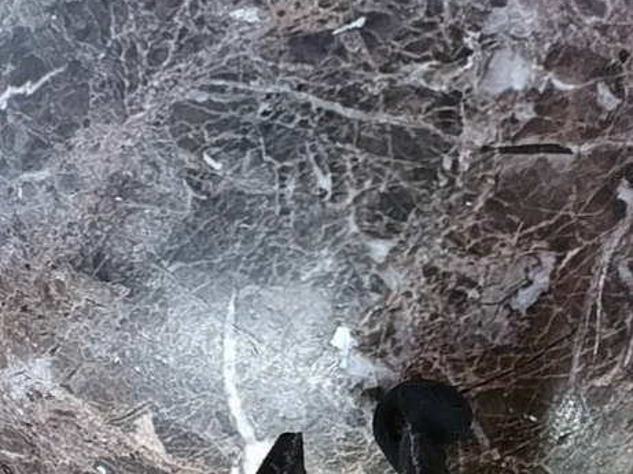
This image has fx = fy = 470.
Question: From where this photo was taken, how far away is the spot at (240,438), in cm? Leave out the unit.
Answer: 13.0

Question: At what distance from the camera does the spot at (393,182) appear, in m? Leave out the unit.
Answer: 0.108

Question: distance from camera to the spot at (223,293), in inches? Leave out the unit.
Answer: 4.9

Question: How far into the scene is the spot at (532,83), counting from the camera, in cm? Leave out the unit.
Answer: 9.5

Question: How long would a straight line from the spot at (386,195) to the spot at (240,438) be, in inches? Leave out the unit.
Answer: 3.2

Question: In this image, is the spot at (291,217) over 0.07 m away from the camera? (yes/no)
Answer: Yes

